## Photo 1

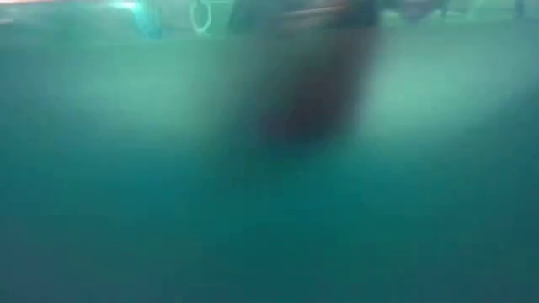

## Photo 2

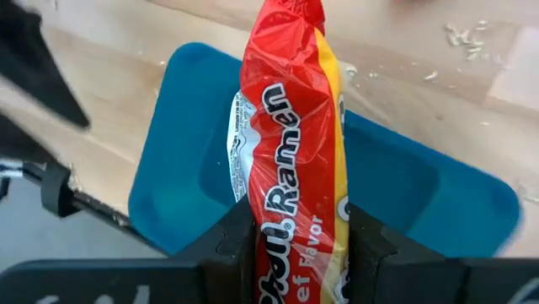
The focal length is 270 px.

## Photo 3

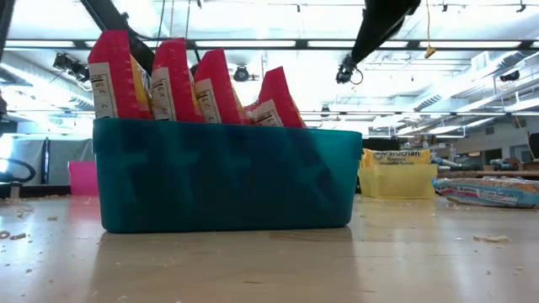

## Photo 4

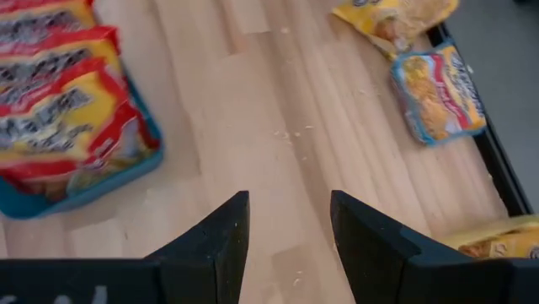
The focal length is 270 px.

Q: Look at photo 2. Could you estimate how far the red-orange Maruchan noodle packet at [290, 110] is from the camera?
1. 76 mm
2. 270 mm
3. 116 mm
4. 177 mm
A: 1
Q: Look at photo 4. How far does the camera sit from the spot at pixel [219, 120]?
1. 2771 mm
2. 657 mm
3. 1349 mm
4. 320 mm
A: 4
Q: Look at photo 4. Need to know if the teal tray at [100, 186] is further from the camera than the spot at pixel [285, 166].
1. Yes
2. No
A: 2
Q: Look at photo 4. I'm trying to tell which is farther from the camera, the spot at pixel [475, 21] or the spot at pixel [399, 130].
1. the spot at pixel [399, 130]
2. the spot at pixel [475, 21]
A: 2
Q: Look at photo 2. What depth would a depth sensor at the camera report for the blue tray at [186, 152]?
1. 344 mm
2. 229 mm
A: 2
